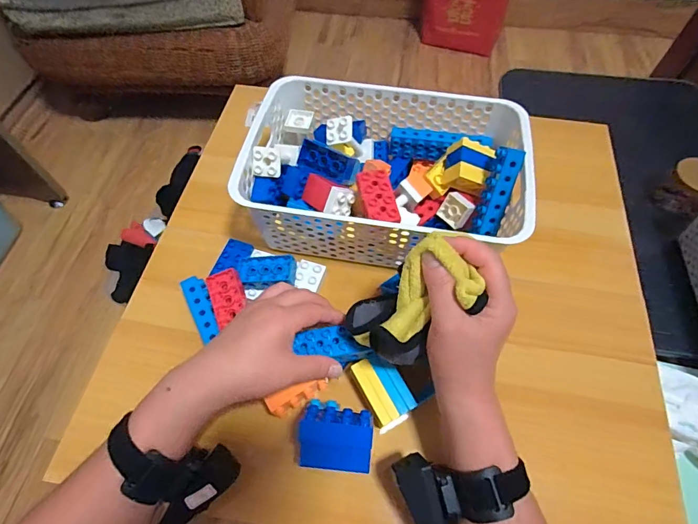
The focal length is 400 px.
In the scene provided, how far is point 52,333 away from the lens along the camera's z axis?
962 mm

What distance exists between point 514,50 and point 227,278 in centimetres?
162.1

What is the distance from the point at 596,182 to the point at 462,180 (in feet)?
0.81

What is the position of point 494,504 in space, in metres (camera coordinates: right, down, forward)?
(0.109, 0.181, 0.297)

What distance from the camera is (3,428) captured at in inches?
34.03

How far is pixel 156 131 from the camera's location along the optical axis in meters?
1.31

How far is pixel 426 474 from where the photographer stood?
0.32m

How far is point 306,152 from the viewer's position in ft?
1.53

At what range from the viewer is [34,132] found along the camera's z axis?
1262 millimetres

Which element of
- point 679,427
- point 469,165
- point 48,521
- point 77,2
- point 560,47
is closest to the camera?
point 48,521

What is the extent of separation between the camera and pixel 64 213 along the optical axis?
1149mm

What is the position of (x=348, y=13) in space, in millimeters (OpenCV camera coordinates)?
(-1, -1016, 1624)

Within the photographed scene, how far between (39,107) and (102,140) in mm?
335

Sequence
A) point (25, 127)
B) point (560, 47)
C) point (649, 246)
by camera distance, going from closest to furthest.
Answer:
point (649, 246) → point (25, 127) → point (560, 47)

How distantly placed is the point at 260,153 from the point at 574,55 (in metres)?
1.73

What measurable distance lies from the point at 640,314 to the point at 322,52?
146.2 centimetres

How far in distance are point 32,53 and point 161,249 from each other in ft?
3.40

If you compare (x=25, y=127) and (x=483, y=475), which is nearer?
(x=483, y=475)

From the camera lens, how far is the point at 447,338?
30.4 centimetres

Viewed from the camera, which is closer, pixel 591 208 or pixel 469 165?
pixel 469 165

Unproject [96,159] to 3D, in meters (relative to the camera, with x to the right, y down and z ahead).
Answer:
(-0.777, -0.316, 1.225)

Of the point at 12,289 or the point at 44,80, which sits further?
the point at 44,80

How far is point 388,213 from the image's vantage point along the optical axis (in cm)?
40.0
